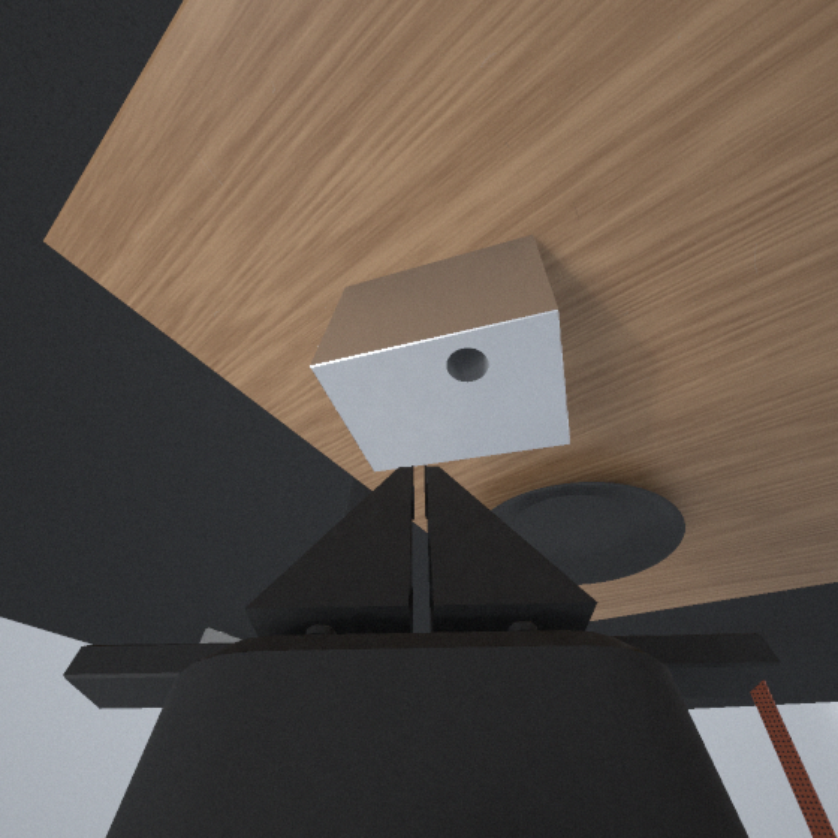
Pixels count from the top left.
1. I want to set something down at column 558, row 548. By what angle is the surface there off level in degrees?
0°
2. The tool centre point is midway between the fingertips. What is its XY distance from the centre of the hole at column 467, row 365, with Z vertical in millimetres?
16 millimetres
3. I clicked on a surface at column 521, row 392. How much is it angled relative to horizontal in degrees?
0°
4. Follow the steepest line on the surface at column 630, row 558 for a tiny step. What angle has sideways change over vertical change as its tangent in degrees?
68°
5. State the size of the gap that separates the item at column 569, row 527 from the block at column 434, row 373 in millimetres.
113 millimetres
